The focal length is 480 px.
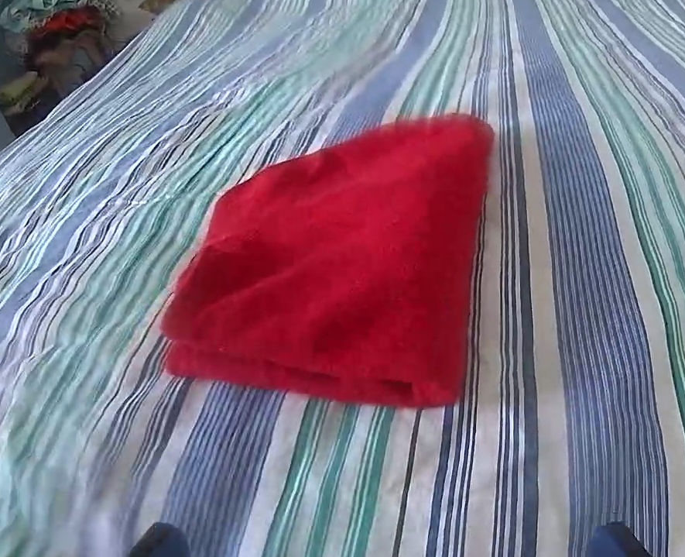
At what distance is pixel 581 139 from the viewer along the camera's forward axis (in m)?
0.393

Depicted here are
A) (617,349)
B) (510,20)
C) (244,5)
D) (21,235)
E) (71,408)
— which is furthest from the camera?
(244,5)

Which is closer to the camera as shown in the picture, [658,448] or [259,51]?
[658,448]

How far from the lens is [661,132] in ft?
1.274

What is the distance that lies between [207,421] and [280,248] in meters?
0.130

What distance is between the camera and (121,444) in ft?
0.833

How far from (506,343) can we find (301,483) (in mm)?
131

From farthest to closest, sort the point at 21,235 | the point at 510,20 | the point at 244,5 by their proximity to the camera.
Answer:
the point at 244,5 → the point at 510,20 → the point at 21,235

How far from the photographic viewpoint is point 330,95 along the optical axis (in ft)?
1.910

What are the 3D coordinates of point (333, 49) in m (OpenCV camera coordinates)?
(-0.025, -0.439, 0.829)

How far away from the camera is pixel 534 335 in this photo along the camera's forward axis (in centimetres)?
24.6

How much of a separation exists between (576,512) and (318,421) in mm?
134

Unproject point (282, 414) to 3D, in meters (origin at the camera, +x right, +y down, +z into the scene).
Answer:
(-0.032, 0.071, 0.243)

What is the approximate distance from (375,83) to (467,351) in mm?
458

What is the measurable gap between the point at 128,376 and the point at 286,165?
0.219 meters

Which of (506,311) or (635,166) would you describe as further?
(635,166)

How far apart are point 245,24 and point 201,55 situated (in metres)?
0.211

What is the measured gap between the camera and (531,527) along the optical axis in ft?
0.560

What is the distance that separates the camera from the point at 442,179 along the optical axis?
33.4cm

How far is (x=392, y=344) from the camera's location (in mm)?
249

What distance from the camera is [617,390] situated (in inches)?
8.29

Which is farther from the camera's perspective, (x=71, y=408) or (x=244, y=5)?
(x=244, y=5)

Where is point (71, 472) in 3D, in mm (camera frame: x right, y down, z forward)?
(-175, 110, 248)
